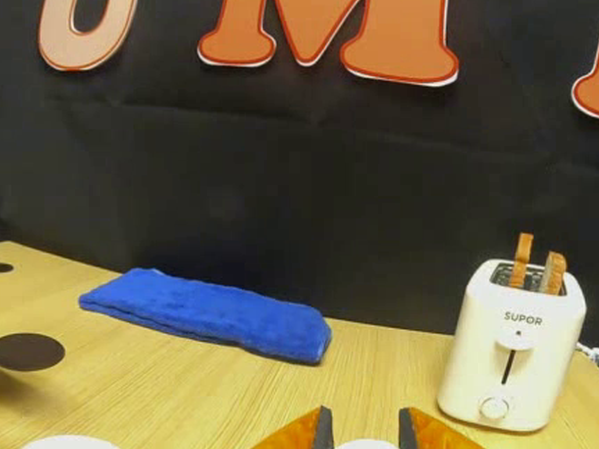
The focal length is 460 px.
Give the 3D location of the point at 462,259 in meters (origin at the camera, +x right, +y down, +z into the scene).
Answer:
(0.218, 0.054, 0.569)

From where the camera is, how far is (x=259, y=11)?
1.865ft

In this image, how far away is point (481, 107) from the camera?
0.50 meters

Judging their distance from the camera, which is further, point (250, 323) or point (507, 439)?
point (250, 323)

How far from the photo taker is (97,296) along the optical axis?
0.61 meters

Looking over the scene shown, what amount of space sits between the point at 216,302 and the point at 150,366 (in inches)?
6.91

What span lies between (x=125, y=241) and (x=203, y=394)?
15.97 inches

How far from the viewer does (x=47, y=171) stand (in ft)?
2.52

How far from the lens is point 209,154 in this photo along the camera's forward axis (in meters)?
0.65

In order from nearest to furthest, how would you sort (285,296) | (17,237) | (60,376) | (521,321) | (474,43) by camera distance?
(521,321) < (60,376) < (474,43) < (285,296) < (17,237)

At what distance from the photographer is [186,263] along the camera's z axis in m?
0.72

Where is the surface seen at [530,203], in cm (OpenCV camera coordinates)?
(29.1, -3.0, 50.9)

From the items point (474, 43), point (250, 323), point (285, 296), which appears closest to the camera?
point (474, 43)

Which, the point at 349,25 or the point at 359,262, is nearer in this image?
the point at 349,25

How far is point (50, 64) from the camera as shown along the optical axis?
0.70 m

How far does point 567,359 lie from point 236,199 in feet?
1.64

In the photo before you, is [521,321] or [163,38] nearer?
[521,321]

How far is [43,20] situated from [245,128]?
0.53 meters

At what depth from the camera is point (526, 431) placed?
363 millimetres

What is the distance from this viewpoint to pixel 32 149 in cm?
77.2

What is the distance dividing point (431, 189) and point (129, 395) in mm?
457

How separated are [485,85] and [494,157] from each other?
0.10 meters

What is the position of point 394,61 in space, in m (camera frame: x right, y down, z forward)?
(0.116, -0.236, 0.524)
